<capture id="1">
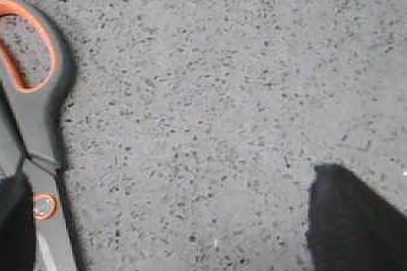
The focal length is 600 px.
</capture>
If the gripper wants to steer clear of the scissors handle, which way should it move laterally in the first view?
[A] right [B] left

A

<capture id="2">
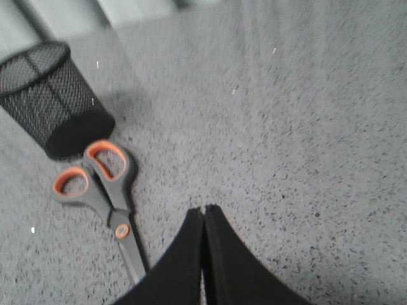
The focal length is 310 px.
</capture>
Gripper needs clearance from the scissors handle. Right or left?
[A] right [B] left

A

